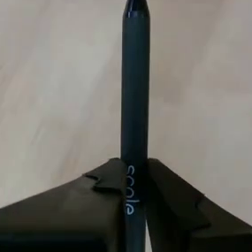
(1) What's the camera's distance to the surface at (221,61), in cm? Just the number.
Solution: 16.2
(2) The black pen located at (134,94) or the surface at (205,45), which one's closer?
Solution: black pen located at (134,94)
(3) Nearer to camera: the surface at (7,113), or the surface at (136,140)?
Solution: surface at (136,140)
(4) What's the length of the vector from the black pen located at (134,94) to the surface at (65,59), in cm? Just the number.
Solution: 8.0
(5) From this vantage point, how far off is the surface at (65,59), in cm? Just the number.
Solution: 16.2
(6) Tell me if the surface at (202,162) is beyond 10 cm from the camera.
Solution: Yes
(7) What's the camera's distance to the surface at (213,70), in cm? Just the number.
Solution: 16.2
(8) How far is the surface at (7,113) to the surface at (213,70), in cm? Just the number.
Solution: 11.9
